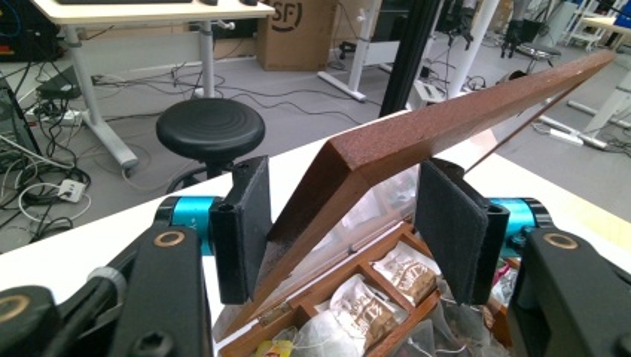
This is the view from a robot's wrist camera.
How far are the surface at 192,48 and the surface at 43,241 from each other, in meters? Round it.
approximately 1.57 m
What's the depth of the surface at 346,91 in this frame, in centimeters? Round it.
approximately 231 cm
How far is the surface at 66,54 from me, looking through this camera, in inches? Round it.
approximately 85 in
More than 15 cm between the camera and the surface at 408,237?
yep
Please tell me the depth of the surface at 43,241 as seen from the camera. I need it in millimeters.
approximately 321 mm
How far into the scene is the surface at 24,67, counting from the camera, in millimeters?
approximately 2026 mm
